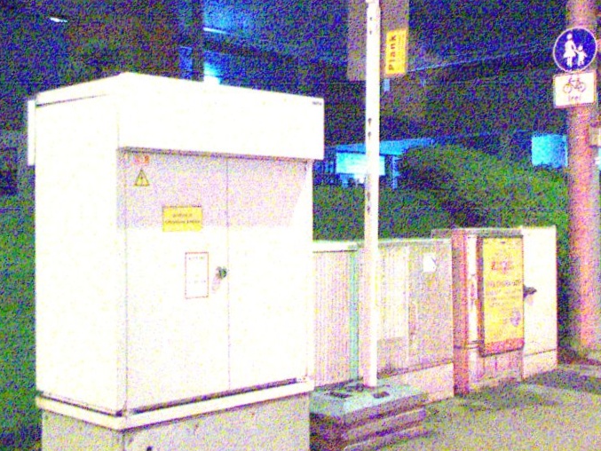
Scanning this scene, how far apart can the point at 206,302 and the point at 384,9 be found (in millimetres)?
2183

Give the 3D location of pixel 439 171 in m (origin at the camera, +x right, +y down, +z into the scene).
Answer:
(2.48, -0.95, 16.22)

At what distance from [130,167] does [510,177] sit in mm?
10114

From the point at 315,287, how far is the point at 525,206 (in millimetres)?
7823

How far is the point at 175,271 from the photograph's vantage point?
4.04 m

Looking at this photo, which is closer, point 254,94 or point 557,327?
point 254,94

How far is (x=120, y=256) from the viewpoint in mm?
3842

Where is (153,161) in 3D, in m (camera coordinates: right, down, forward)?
(-0.67, -0.28, 3.96)

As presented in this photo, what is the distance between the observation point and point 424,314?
6.26 m

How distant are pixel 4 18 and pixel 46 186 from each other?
168 feet

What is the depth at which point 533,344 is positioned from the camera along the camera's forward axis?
7357 mm

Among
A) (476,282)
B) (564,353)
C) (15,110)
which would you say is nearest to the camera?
(476,282)

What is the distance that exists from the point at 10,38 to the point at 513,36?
30.0 metres

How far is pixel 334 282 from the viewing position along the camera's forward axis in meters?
5.46

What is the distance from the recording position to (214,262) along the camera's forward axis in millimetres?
4221

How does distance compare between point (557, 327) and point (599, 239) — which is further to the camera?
point (599, 239)

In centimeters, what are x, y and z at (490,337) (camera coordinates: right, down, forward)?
(141, 81, 681)

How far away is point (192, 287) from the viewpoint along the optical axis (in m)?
4.14

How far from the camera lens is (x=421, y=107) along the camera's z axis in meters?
49.7

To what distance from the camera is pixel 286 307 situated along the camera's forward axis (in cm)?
461

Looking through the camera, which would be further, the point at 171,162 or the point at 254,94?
the point at 254,94

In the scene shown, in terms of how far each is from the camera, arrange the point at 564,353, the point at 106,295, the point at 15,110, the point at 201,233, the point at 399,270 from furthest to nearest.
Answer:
the point at 15,110
the point at 564,353
the point at 399,270
the point at 201,233
the point at 106,295

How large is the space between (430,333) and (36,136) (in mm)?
3200
